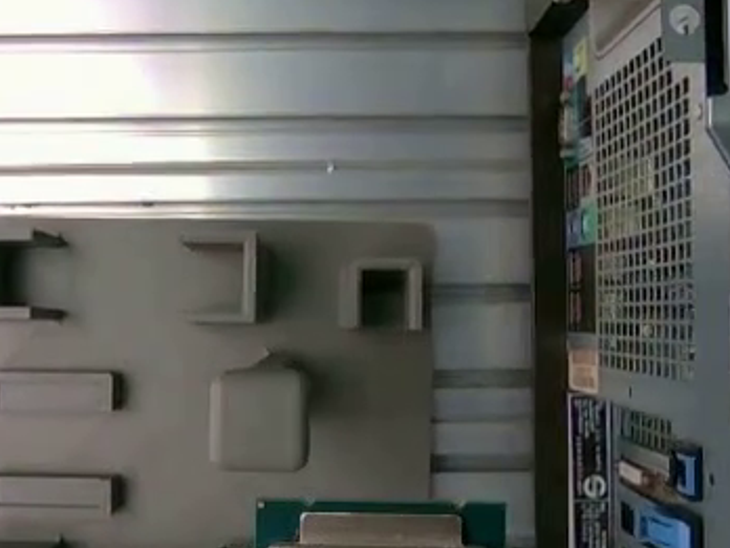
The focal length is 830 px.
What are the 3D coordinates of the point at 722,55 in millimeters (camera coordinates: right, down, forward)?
(103, -63, 245)

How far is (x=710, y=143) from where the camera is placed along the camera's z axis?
0.239 meters

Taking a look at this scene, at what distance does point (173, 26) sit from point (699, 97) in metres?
0.247

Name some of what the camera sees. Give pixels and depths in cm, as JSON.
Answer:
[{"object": "grey fixture plate", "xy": [187, 397], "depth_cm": 37.8}]

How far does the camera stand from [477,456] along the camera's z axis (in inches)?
15.26

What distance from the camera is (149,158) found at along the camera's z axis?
1.279ft

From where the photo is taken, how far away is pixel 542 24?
0.370m

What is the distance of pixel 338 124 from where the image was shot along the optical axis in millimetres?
395

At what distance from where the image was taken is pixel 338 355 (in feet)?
1.257

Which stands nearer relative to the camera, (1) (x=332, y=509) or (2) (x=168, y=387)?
(1) (x=332, y=509)

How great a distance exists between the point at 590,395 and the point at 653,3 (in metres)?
0.153

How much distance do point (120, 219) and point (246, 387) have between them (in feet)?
0.562

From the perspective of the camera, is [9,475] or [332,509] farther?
[9,475]

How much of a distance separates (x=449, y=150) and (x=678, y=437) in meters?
0.183

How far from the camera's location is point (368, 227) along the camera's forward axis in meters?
0.387

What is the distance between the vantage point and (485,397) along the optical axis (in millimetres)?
389

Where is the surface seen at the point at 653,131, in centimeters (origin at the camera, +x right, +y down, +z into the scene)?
(9.5, -4.7, 28.1)

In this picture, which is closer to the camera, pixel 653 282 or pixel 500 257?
pixel 653 282
